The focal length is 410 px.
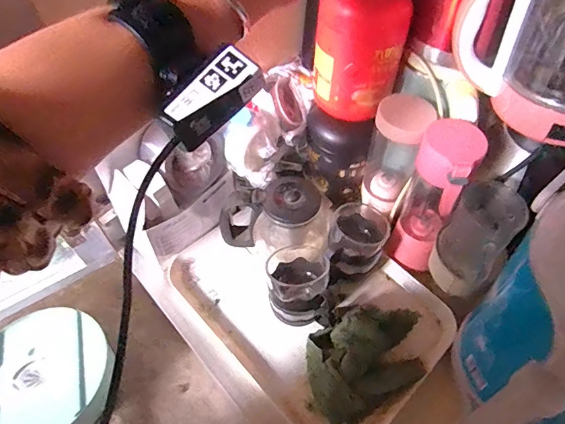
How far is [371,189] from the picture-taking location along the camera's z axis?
59.6cm

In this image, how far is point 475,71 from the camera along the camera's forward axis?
1.439 feet

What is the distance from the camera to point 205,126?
0.265 meters

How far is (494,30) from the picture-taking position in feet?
1.406

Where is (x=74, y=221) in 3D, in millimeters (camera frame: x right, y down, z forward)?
(-111, 5, 238)

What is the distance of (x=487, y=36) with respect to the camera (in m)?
0.441

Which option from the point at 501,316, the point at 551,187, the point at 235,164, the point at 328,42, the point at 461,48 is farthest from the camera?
the point at 235,164

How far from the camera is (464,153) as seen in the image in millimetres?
417

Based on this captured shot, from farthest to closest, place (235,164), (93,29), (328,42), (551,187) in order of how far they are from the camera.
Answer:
1. (235,164)
2. (328,42)
3. (551,187)
4. (93,29)

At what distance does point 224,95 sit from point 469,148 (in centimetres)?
28.9

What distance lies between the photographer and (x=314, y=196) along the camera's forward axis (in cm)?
53.8

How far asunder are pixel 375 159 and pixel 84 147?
0.414m

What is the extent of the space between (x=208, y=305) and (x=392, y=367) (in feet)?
0.824

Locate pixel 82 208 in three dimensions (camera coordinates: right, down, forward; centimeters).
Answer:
(-10.8, -0.2, 23.9)

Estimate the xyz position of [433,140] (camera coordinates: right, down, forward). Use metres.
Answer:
(0.168, -0.080, 0.436)

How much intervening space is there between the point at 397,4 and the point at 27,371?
25.50 inches

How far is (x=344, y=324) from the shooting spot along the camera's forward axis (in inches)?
19.77

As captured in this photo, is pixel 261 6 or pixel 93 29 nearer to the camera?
pixel 93 29

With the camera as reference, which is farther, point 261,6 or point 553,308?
point 261,6

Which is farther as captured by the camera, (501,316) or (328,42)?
(328,42)

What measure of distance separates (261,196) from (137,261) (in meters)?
0.218

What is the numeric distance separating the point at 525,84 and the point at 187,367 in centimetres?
59.7

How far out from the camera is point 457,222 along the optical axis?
487mm
